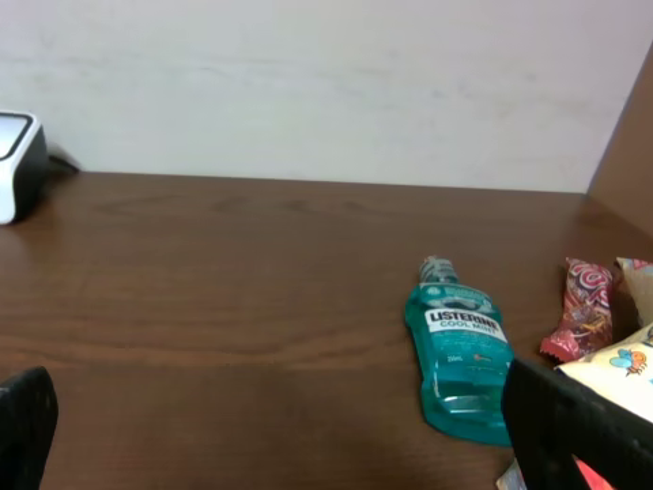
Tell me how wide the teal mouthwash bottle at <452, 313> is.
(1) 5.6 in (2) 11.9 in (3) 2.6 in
3
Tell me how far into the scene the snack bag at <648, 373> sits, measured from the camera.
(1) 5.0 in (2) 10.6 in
2
